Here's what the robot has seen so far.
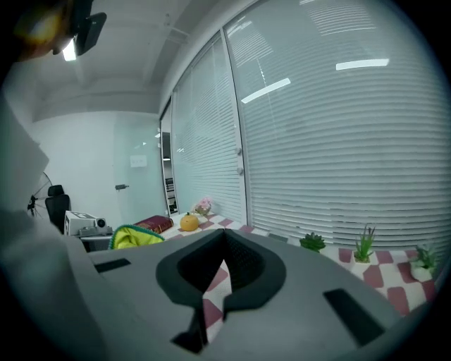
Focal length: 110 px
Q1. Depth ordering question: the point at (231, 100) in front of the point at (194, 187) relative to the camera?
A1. yes

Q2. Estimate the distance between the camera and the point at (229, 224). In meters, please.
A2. It's about 0.528 m away.

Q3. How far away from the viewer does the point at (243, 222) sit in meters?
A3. I'd say 0.509 m.

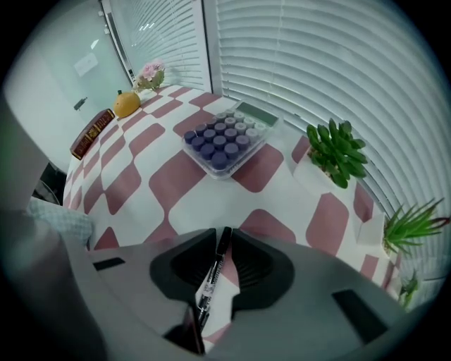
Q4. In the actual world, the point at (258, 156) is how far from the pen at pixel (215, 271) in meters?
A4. That's roughly 0.155 m.

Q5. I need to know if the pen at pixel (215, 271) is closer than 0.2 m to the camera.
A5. yes

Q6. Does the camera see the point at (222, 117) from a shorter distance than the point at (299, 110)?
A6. yes

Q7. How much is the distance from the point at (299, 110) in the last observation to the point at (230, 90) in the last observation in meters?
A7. roughly 0.191 m

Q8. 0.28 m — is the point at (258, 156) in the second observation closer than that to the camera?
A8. yes

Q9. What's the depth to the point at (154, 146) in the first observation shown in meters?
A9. The camera is 1.722 m from the point at (154, 146) in the first observation shown.

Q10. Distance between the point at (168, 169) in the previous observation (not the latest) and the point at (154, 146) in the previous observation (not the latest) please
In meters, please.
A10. ~0.566 m

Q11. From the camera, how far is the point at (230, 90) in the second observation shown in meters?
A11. Maybe 0.243 m.

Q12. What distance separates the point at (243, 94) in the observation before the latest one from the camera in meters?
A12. Approximately 0.463 m.

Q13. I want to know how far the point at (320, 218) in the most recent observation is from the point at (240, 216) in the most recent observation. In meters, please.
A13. It comes to 0.104 m.

